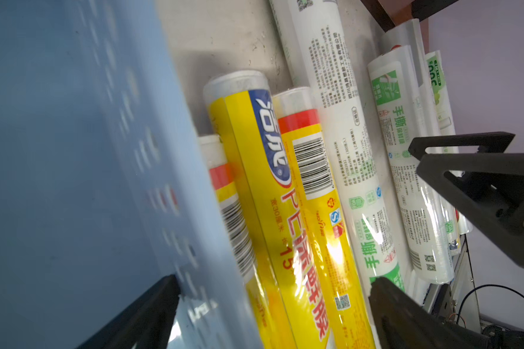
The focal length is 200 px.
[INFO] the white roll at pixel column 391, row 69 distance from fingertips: 26.9 centimeters.
